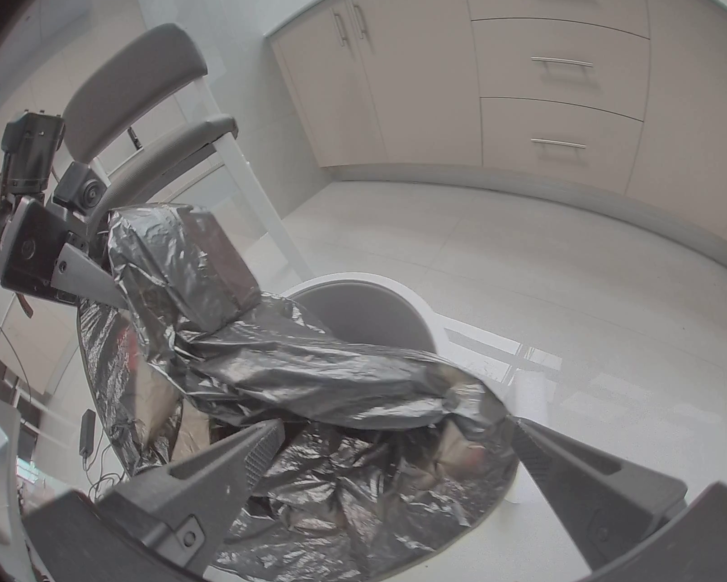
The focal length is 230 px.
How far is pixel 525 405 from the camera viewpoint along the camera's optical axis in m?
0.230

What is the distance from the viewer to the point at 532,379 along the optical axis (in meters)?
0.246

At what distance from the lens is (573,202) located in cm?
56.2

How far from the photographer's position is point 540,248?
1.661ft

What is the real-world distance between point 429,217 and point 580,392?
2.091 feet

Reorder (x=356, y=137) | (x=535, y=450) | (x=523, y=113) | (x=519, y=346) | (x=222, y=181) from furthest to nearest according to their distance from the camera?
(x=356, y=137), (x=523, y=113), (x=519, y=346), (x=222, y=181), (x=535, y=450)

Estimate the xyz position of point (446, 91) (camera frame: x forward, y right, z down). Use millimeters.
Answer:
(549, 229, -602)

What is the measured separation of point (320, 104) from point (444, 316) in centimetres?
97.4

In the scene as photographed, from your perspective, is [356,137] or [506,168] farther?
[356,137]

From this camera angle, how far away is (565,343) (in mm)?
337

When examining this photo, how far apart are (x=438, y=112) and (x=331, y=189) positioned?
66.7cm

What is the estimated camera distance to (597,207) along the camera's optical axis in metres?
0.511

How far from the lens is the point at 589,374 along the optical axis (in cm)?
28.3

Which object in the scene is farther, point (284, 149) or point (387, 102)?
point (284, 149)

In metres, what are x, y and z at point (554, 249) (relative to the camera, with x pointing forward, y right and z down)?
(0.489, 0.497, -0.117)

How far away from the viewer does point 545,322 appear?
1.244 ft

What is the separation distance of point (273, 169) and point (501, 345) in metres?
1.078

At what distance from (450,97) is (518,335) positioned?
0.691 metres

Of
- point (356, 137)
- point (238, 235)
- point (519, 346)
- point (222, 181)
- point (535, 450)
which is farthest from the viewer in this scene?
point (238, 235)

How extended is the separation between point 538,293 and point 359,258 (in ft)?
1.573

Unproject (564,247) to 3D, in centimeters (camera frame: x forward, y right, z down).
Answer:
(48.3, 52.6, -12.5)

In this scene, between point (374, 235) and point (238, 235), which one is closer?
point (374, 235)

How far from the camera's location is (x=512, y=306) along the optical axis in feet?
1.406
